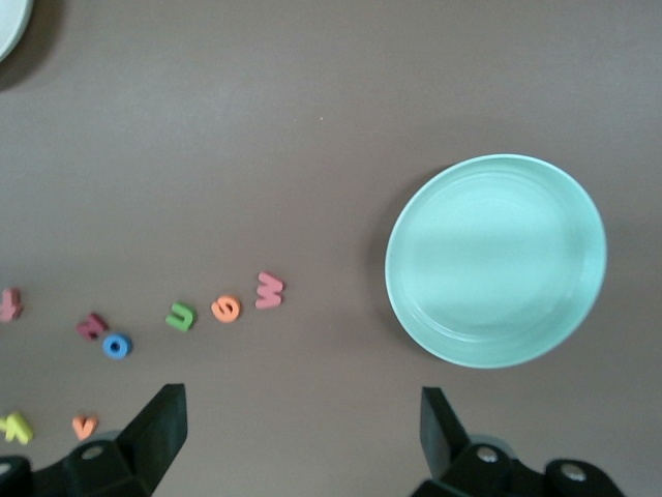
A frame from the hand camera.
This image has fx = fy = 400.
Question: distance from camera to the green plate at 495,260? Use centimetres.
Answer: It's 38 centimetres away.

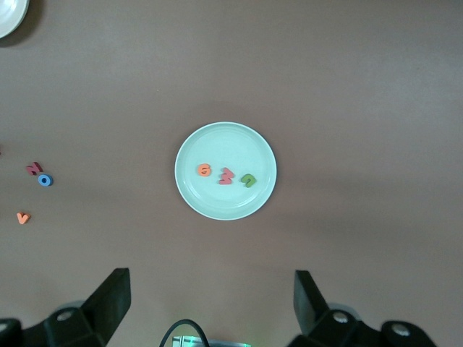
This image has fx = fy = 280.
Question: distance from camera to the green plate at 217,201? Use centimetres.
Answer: It's 59 centimetres away.

